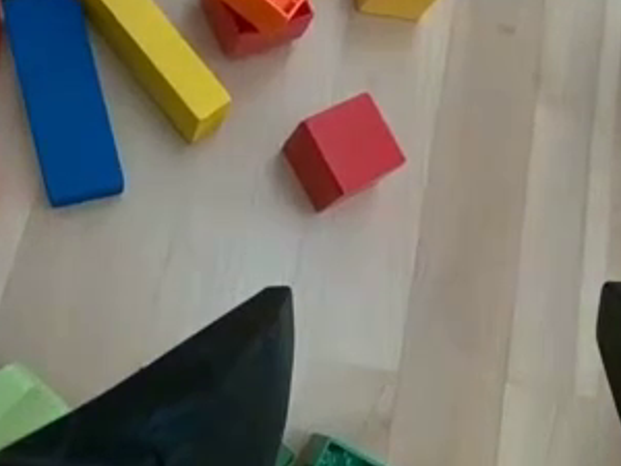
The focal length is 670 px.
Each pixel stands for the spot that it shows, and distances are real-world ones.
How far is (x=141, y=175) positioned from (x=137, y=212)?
0.046 feet

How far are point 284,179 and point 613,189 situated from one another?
160 millimetres

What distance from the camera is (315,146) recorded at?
239 mm

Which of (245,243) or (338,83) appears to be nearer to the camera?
(245,243)

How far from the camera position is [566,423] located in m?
0.27

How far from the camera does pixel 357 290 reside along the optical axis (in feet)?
0.86

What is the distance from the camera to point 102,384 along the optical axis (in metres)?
0.23

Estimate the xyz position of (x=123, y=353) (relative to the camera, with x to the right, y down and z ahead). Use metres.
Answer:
(-0.062, 0.040, 0.235)

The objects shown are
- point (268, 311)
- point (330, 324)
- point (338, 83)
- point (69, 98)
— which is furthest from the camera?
point (338, 83)

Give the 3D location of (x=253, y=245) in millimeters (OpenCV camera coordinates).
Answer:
(-20, 5, 255)

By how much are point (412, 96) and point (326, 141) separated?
6.7cm

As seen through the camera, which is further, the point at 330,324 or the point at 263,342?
the point at 330,324

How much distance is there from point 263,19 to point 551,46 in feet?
0.51

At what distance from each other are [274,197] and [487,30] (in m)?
0.13

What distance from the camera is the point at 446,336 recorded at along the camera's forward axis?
267 millimetres

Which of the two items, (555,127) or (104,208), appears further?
(555,127)

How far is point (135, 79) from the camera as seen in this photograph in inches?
10.07

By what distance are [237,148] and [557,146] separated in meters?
0.15

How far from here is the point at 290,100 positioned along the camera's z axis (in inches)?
10.67

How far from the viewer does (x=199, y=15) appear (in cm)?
26.8

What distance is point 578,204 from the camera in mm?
299

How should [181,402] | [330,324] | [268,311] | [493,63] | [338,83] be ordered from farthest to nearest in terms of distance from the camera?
[493,63], [338,83], [330,324], [268,311], [181,402]

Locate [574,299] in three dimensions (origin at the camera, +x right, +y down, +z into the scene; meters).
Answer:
(0.117, 0.029, 0.288)
